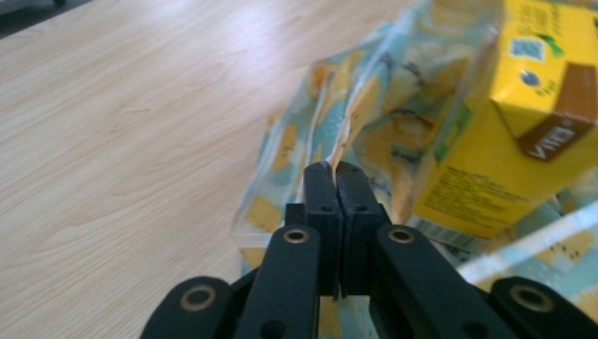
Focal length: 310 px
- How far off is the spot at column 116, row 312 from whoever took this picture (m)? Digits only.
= 0.16
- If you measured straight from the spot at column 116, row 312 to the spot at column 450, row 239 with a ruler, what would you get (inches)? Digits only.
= 7
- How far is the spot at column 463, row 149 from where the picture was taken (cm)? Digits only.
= 11
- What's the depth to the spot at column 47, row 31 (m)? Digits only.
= 0.30
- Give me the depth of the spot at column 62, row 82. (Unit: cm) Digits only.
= 26
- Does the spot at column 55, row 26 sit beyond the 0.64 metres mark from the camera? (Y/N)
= N
